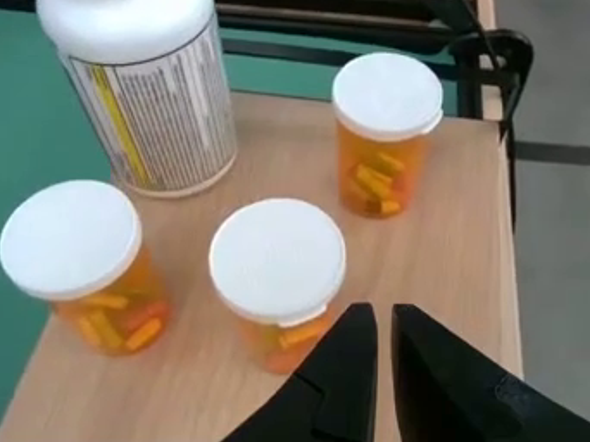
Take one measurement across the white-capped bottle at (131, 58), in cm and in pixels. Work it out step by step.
Physical size ≈ 5.8 cm
Edge pixels: (66, 70), (219, 44)
Size in pixels = √((219 − 66)² + (70 − 44)²) = 155 px
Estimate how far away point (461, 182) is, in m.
0.29
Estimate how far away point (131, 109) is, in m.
0.22
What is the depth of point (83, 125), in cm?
49.8
